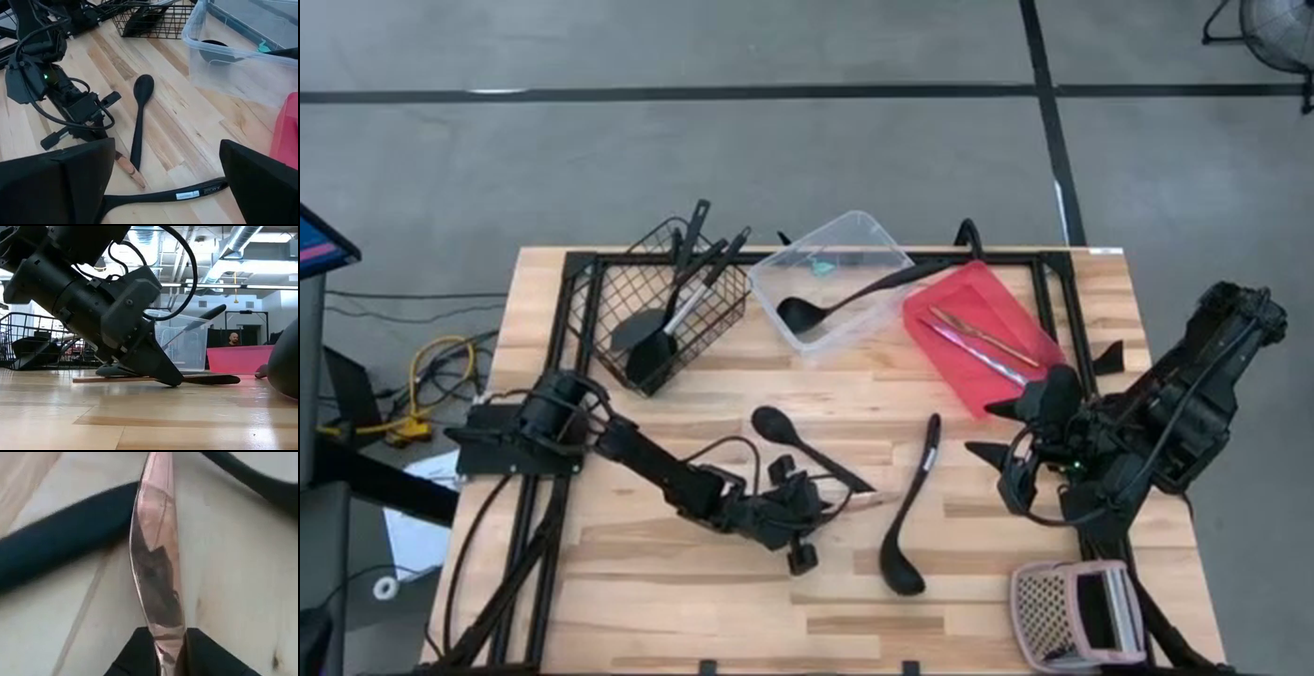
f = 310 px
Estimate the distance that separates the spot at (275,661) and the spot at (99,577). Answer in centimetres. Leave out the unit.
7

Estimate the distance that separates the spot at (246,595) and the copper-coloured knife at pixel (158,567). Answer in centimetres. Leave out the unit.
4

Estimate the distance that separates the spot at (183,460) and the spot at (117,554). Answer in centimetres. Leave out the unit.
8

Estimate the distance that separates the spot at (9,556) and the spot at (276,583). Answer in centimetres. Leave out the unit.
11

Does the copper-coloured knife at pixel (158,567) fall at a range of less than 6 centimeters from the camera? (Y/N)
N.

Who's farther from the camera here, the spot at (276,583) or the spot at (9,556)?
spot at (276,583)

